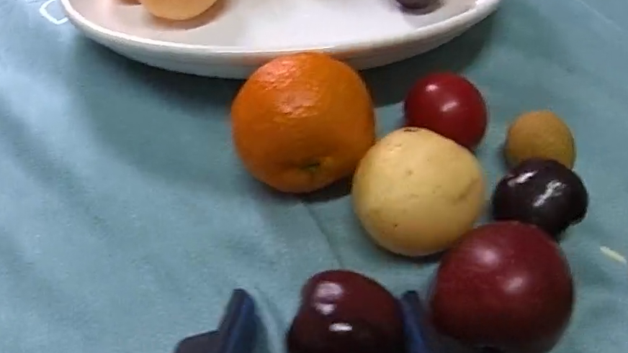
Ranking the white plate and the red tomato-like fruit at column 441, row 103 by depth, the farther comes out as the white plate.
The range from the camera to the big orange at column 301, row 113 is 5 inches.
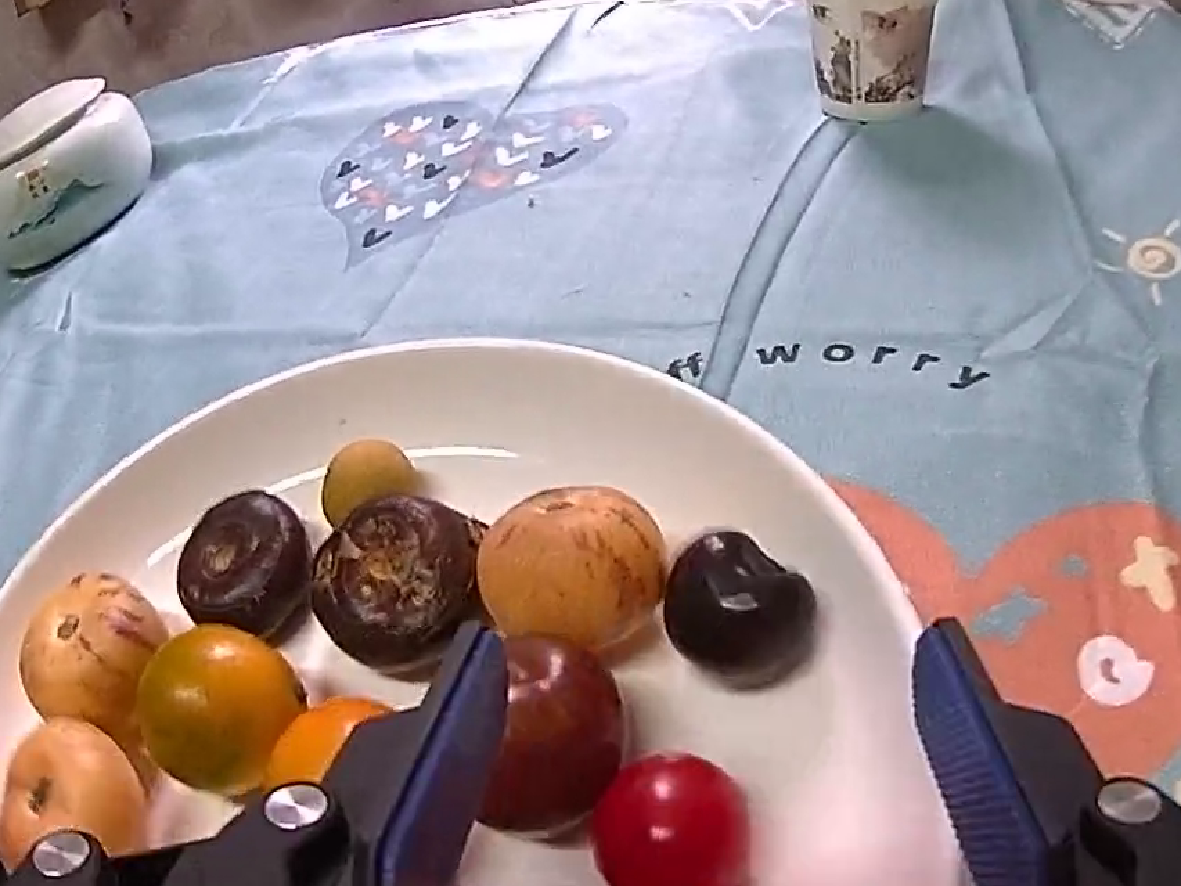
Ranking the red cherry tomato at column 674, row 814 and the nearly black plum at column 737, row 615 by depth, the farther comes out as the nearly black plum.
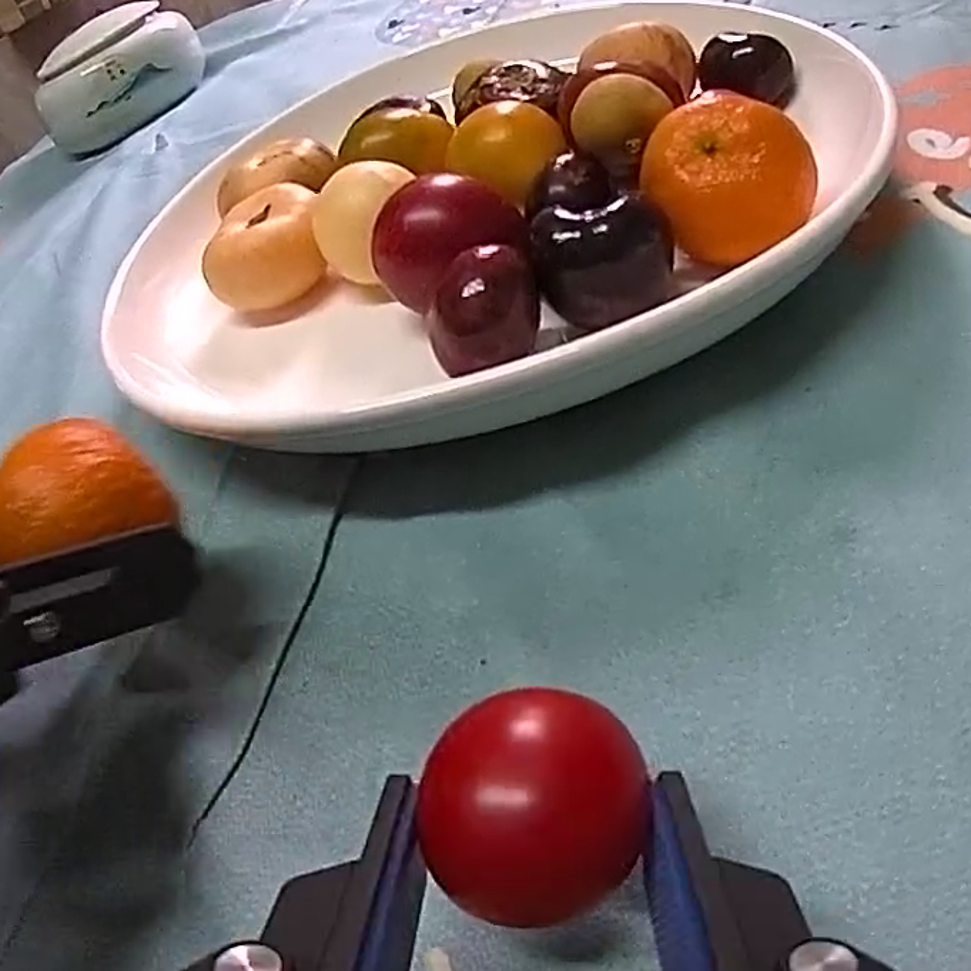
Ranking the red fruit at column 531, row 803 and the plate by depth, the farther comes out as the plate.
